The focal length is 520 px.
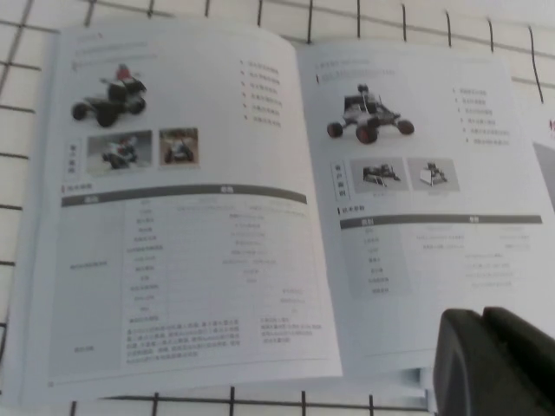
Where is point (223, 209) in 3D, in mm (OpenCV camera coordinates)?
(-39, -4, 402)

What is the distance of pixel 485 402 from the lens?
75 millimetres

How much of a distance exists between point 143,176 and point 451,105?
0.274m

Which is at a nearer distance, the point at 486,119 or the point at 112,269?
the point at 112,269

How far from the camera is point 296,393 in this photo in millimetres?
363

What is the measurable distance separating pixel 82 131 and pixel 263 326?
0.670 feet

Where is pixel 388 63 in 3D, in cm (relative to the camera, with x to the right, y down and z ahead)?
(10.6, -14.1, 48.8)

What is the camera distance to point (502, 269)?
1.381 ft

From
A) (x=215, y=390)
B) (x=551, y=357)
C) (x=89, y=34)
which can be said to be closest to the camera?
(x=551, y=357)

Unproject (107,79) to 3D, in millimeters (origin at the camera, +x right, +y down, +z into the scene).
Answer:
(-136, -111, 431)

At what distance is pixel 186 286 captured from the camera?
374 millimetres

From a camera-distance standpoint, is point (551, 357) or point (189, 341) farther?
point (189, 341)

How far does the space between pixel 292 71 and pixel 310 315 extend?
225 millimetres

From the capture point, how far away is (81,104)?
0.413m

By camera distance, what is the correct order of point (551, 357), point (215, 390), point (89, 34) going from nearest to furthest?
point (551, 357), point (215, 390), point (89, 34)

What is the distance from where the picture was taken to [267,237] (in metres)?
0.401

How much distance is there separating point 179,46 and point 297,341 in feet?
0.892

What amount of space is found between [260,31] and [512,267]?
300 mm

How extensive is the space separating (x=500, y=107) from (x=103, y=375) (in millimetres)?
405

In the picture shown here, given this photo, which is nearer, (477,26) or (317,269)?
(317,269)

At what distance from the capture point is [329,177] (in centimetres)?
43.9

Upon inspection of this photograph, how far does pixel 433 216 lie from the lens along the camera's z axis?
43.3 centimetres

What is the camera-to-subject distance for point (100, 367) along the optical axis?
13.49 inches
